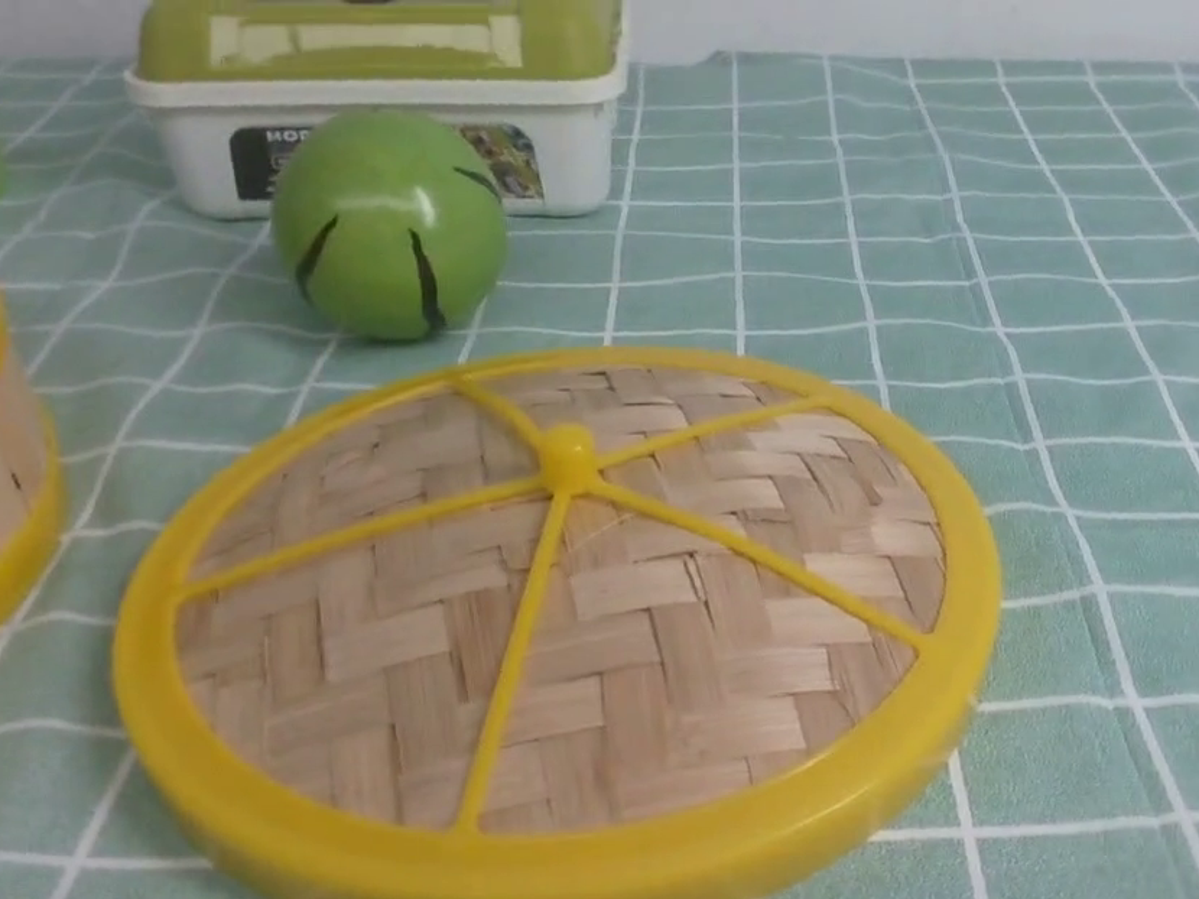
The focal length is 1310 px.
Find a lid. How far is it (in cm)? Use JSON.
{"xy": [555, 638], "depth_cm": 29.9}
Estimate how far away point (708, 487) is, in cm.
34.2
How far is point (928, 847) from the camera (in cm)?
28.9
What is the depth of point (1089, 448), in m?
0.417
